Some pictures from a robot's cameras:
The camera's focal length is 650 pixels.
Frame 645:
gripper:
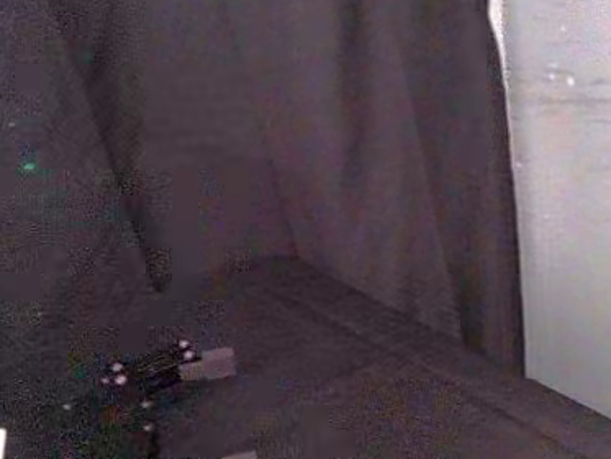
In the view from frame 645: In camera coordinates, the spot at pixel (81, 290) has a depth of 80.3 cm.
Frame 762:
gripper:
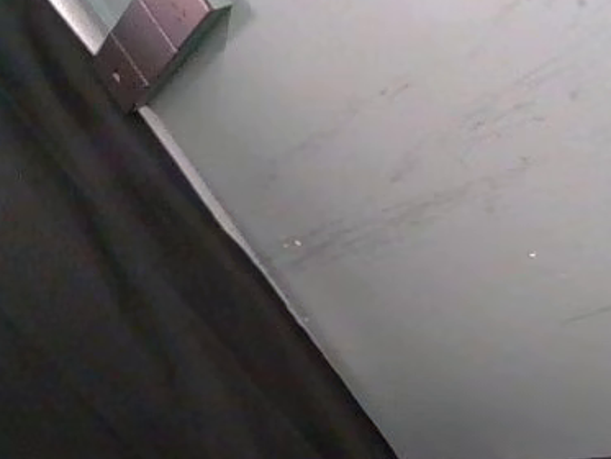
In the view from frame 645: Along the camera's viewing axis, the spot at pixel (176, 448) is 53.3 cm out.
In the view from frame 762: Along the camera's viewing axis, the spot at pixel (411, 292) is 85.6 cm out.
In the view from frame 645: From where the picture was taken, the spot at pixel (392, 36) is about 80.7 cm away.
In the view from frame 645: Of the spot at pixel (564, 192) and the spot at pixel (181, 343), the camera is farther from the spot at pixel (564, 192).
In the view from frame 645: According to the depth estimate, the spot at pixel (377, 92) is 83.3 cm from the camera.
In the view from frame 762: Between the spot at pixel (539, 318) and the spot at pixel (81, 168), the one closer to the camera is the spot at pixel (539, 318).
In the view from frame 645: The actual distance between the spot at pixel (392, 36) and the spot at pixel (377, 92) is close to 7.1 cm.
